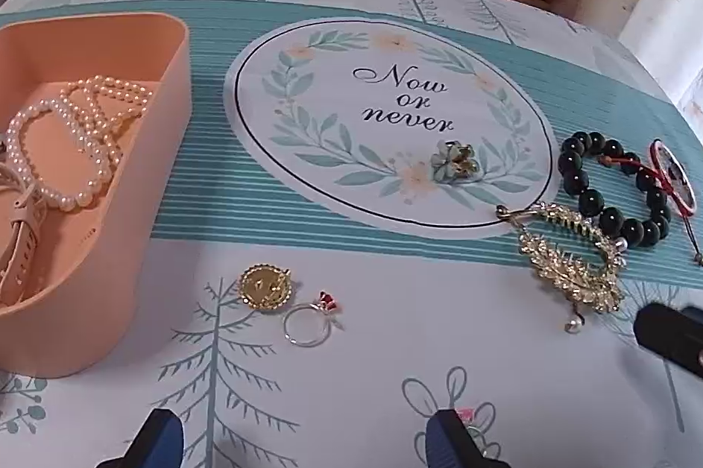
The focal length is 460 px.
1. How much distance separates the camera from the red stone at (311,321)?
I'd say 0.17 meters.
2. Point to a gold round pendant.
(268,288)
3. Where in the image do you see the small flower clip, and how far from the camera (in metres)?
(456,161), 0.21 meters
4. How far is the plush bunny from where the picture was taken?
This photo doesn't show any plush bunny.
5. Any pink tray in view? (yes/no)
yes
